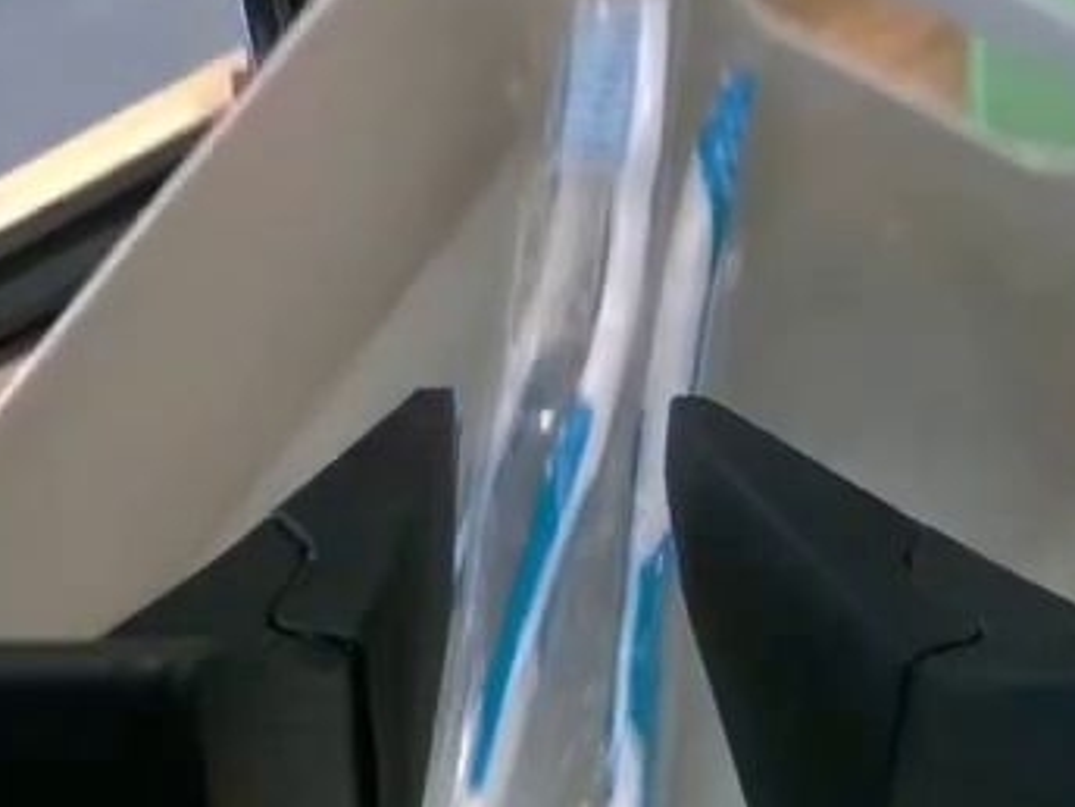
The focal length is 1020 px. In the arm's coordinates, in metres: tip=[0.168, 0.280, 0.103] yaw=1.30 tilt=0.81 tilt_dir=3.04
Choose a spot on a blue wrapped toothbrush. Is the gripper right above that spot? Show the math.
Blue wrapped toothbrush: at (564, 383)
Where the gripper would land: (595, 551)
Offset right in the image ≈ -0.003 m
Offset up in the image ≈ 0.025 m
Image right, in the arm's axes = (cos(yaw), sin(yaw)) = (cos(1.30), sin(1.30)) = (0.267, 0.964)
Image up, in the arm's axes = (-sin(yaw), cos(yaw)) = (-0.964, 0.267)
Move = offset right × image right + offset up × image up = -0.003 × (0.267, 0.964) + 0.025 × (-0.964, 0.267) = (-0.025, 0.004) m
New position = tip + move = (0.168, 0.280) + (-0.025, 0.004) = (0.143, 0.284) m
Length of the move = √((-0.025)² + 0.004²) = 0.025 m
Lined up (within 0.02 m)? 0.025 ≥ 0.02, so no
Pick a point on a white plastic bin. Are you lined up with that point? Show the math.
White plastic bin: at (1026, 383)
Where the gripper would land: (595, 551)
Offset right in the image ≈ 0.077 m
Offset up in the image ≈ 0.031 m
Image right, in the arm's axes = (cos(yaw), sin(yaw)) = (cos(1.30), sin(1.30)) = (0.267, 0.964)
Image up, in the arm's axes = (-sin(yaw), cos(yaw)) = (-0.964, 0.267)
Move = offset right × image right + offset up × image up = 0.077 × (0.267, 0.964) + 0.031 × (-0.964, 0.267) = (-0.009, 0.083) m
New position = tip + move = (0.168, 0.280) + (-0.009, 0.083) = (0.159, 0.363) m
Length of the move = √((-0.009)² + 0.083²) = 0.083 m
Lined up (within 0.02 m)? 0.083 ≥ 0.02, so no
